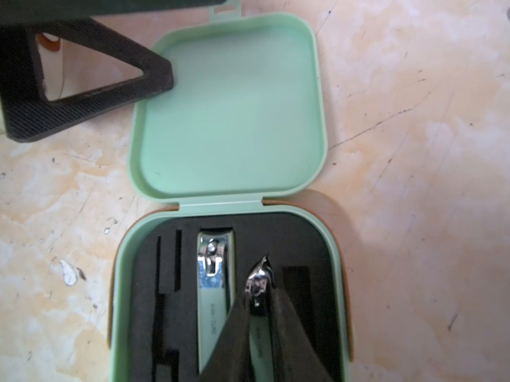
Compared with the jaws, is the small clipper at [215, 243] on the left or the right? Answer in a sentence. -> Aligning the TCP with the small clipper at [215, 243] requires a shift to the left.
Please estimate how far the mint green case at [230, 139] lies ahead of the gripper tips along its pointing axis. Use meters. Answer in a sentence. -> The forward offset of the mint green case at [230, 139] from the gripper's fingertips along the gripper's pointing direction is 0.065 m.
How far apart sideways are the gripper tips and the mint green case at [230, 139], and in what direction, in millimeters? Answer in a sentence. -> I need to move sideways to line up with the mint green case at [230, 139], and the move is 17 mm to the left.
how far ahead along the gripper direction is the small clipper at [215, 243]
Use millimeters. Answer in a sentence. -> Along the gripper's pointing direction, the small clipper at [215, 243] lies ahead of the fingertips by 22 mm.
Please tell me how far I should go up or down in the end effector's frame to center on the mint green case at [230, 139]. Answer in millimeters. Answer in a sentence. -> The up/down offset of the mint green case at [230, 139] from the tool axis, in gripper coordinates, is 55 mm up.
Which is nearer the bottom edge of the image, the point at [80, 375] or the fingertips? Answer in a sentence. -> The point at [80, 375] is closer to the bottom edge than the fingertips.
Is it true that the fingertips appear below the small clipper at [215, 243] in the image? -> Yes.
